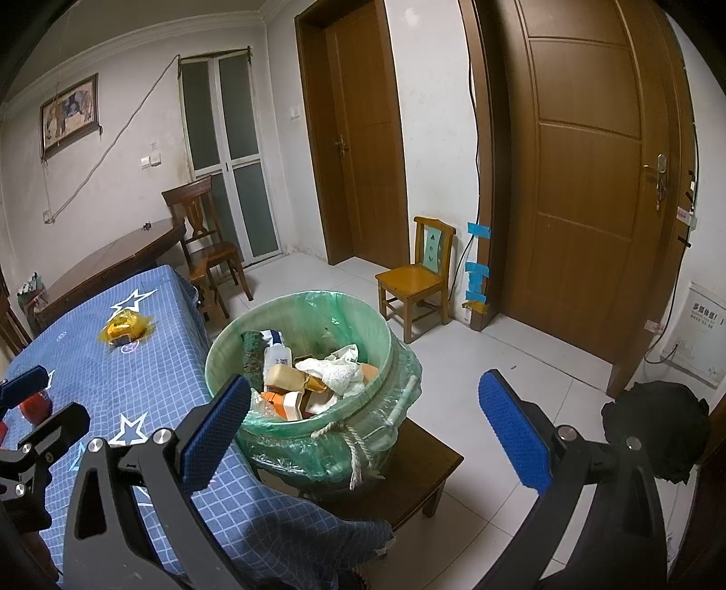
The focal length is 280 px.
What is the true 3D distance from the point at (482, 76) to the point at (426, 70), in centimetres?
28.7 cm.
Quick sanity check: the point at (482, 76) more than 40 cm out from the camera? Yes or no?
Yes.
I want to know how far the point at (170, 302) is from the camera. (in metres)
0.438 m.
